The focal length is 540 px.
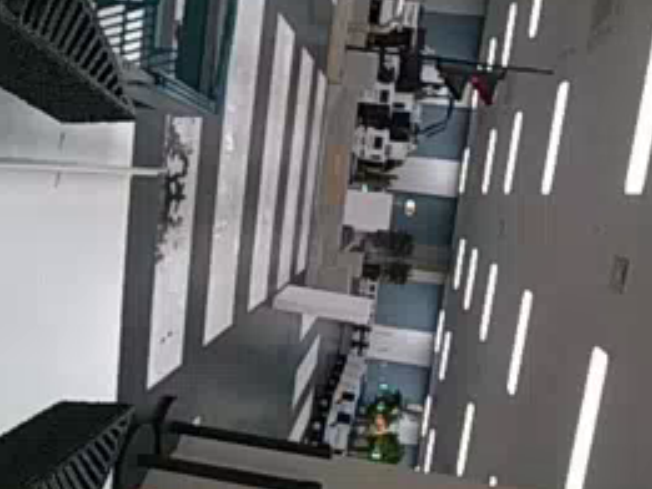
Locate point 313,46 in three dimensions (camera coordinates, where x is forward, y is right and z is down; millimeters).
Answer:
(5287, -121, -1917)

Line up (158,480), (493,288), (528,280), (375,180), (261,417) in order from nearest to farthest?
(158,480) → (261,417) → (528,280) → (493,288) → (375,180)

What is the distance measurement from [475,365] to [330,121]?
474.6cm

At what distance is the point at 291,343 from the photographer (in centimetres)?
626.6

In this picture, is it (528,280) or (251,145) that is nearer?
(251,145)

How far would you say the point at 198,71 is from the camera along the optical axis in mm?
464

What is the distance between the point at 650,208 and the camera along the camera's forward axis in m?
3.57

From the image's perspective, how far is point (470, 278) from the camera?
1062.4 centimetres

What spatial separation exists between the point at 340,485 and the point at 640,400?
1.94 meters

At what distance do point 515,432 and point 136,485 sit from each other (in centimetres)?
464.7

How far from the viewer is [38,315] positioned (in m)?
0.52

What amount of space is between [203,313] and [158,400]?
24.26 inches

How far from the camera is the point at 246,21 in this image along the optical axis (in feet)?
10.74

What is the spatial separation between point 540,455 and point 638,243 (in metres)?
2.38

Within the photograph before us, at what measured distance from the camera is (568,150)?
562.9 centimetres

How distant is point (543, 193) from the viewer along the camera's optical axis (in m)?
6.33

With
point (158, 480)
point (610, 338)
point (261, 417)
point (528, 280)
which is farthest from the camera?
point (528, 280)

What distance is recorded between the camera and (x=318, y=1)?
5271mm

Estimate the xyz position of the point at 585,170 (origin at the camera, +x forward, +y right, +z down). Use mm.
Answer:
(4961, 2378, -674)

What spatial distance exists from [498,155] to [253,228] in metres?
6.86

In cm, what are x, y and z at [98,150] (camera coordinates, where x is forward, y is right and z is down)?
(59.0, -24.6, -10.1)

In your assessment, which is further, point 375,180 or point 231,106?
point 375,180

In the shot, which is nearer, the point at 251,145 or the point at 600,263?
the point at 251,145
